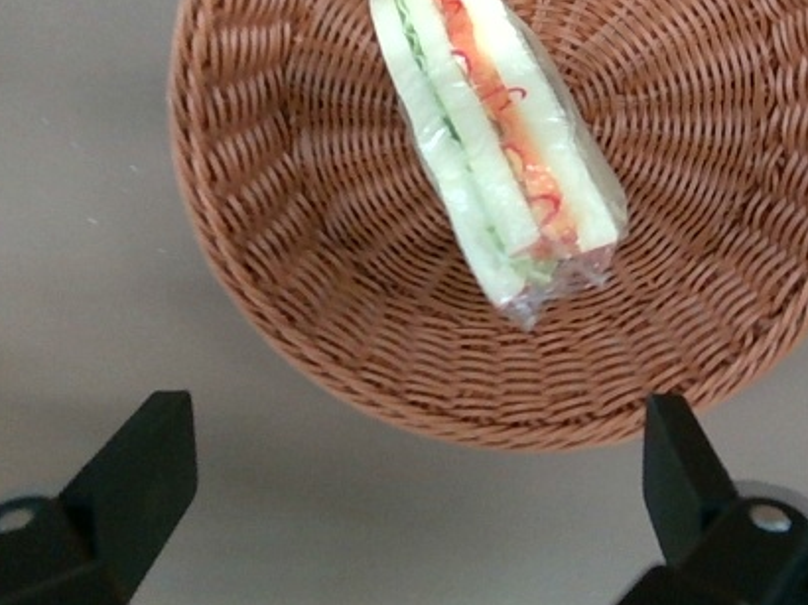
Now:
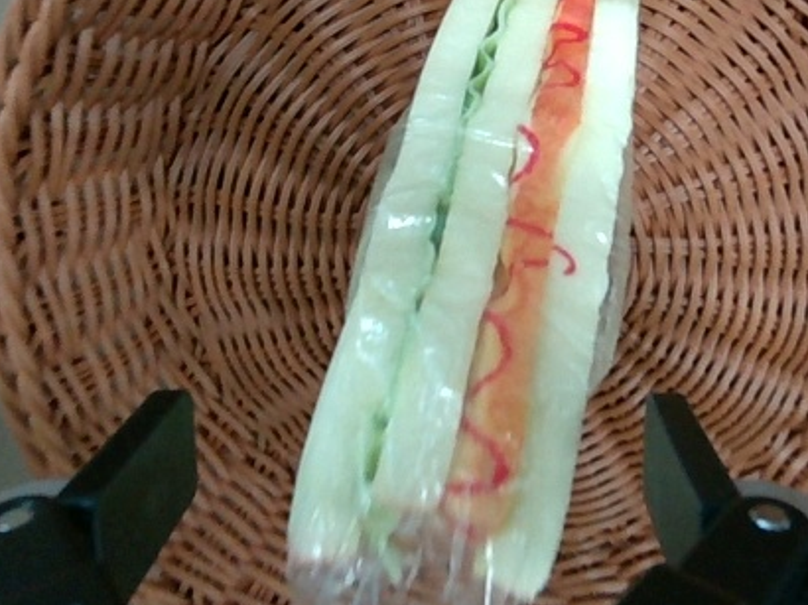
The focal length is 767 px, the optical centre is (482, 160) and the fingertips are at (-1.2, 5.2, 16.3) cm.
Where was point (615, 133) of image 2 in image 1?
[495, 14]
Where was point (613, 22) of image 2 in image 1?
out of view
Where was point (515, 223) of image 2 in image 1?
[484, 97]
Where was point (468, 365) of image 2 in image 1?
[511, 174]
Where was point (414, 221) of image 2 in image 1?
[438, 136]
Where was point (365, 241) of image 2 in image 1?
[423, 161]
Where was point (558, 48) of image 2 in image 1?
out of view
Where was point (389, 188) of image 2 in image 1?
[415, 131]
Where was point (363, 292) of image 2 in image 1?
[441, 183]
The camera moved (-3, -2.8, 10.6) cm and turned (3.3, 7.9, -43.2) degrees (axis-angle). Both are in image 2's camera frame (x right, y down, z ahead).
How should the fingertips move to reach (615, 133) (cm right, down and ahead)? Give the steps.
Match in image 1: (495, 14)
Lens distortion: small
Corrected for the turn = (495, 14) rotated by (-3.3, -7.9, 43.2) degrees = (479, 66)
Shift in x = 479 - 615 = -136 px
Pixels from centre = 479 - 482 = -3 px
Depth = (focal length * move right - pixels from centre * move ahead) / shift = (767 * (-3) - (-3) * 10.6) / (-136) = (-2301 - (-31.8)) / (-136) = -2269.2 / (-136) = 16.7 cm
Right of the camera = (x - centre x) * depth / focal length = (615 - 482) * 16.7 / 767 = 2.9 cm
Down from the camera = (y - centre y) * depth / focal length = (133 - 160) * 16.7 / 767 = -0.6 cm
Offset = (right, down, depth) - fingertips = (2.9, -0.6, 16.7) - (-1.2, 5.2, 16.3) = (4.1, -5.8, 0.4) cm
Between the fingers? no
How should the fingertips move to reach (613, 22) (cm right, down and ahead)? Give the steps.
Match in image 1: out of view, so can't triangulate
Estimated depth ≈ 18.8 cm
Right of the camera = (x - centre x) * depth / focal length = (613 - 482) * 18.8 / 767 = 3.2 cm
Down from the camera = (y - centre y) * depth / focal length = (22 - 160) * 18.8 / 767 = -3.4 cm
Offset = (right, down, depth) - fingertips = (3.2, -3.4, 18.8) - (-1.2, 5.2, 16.3) = (4.4, -8.6, 2.5) cm
Between the fingers? no
